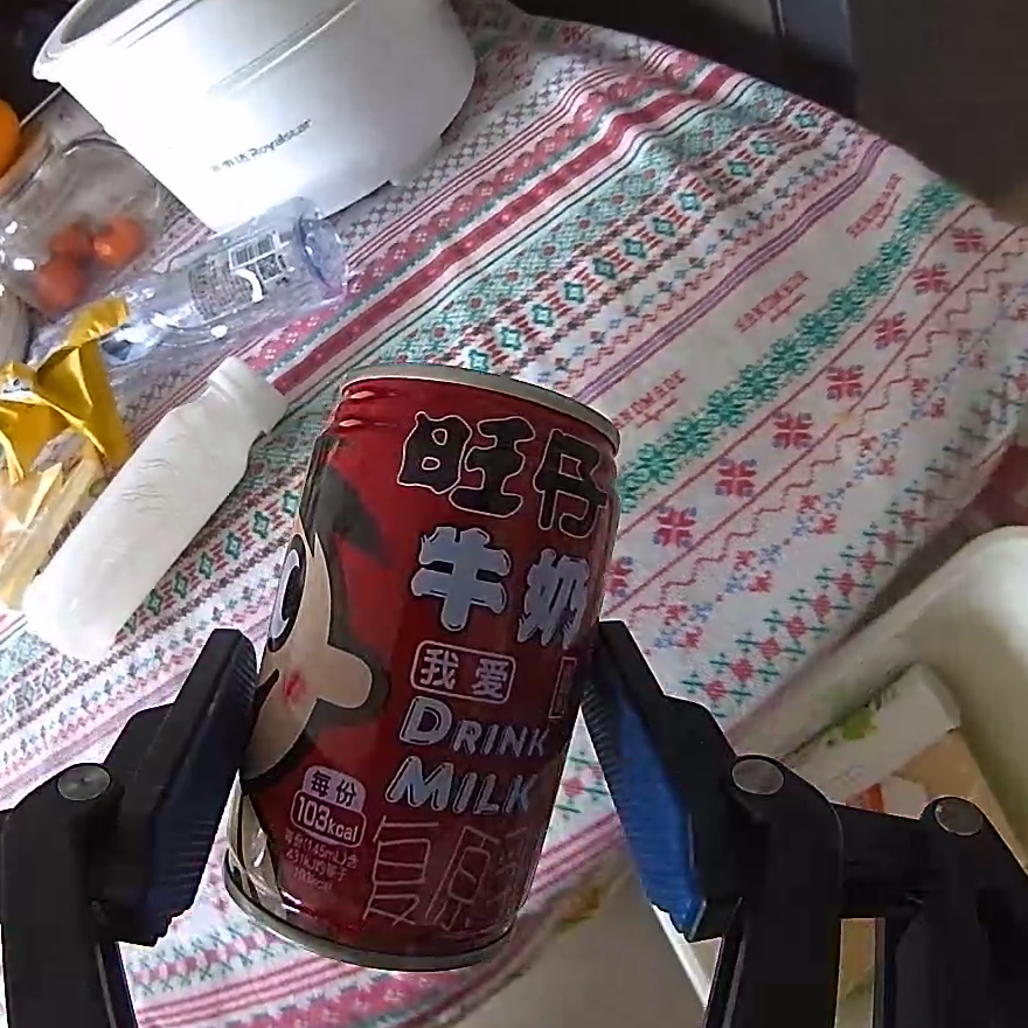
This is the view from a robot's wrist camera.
Does a 3 cm opening suffice to grasp the red milk can across its width? Yes or no? Answer: no
Camera-wise, the red milk can or the tablecloth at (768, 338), which is closer? Answer: the red milk can
